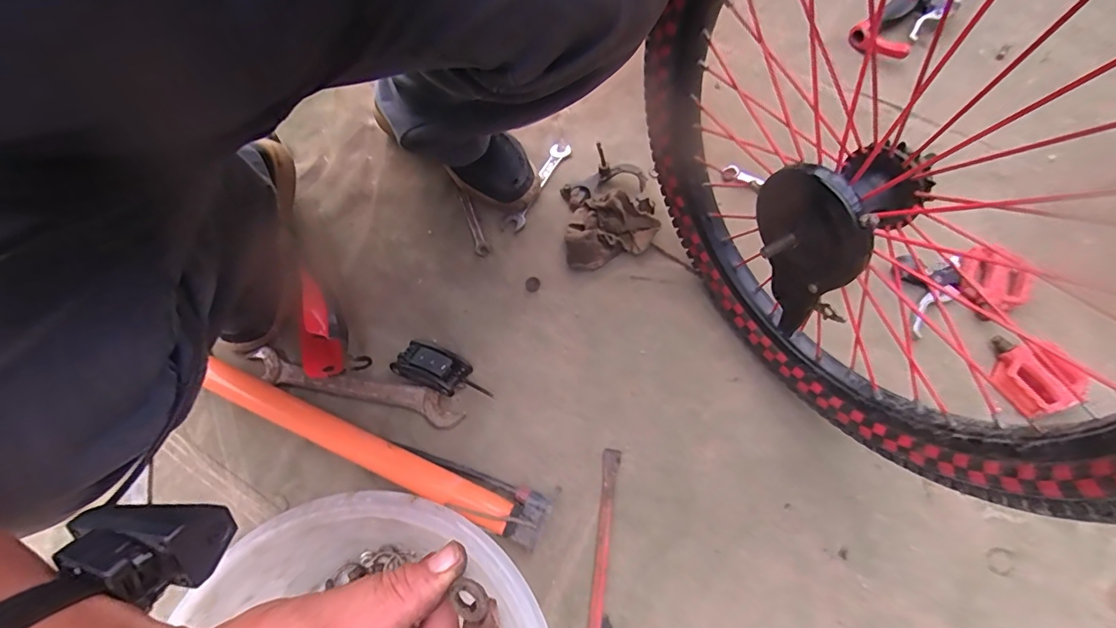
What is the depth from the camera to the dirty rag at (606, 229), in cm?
63.6
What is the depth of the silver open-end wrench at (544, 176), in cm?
69.2
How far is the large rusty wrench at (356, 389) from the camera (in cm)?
59.1
